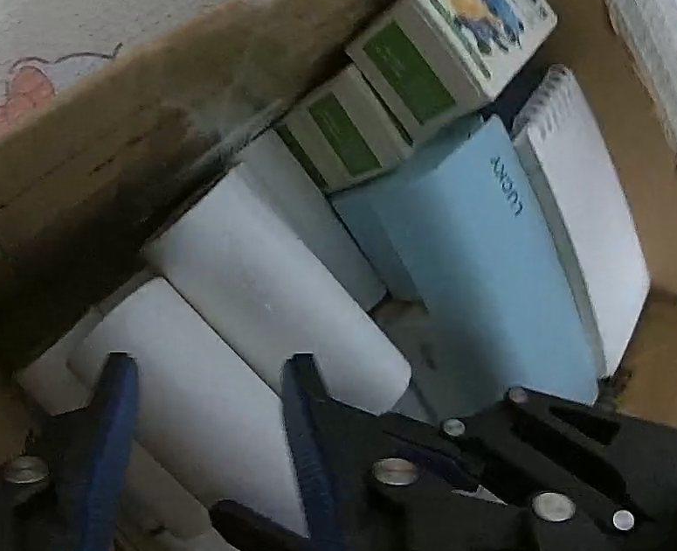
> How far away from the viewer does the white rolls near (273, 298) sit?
Close to 16.1 centimetres.
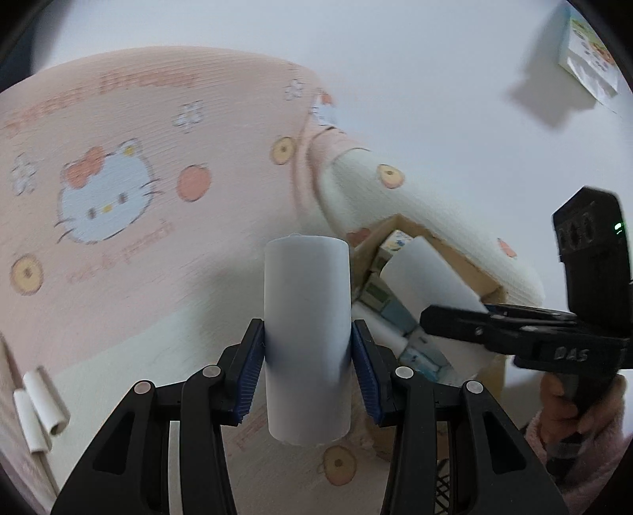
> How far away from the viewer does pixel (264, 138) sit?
Close to 44.7 centimetres.
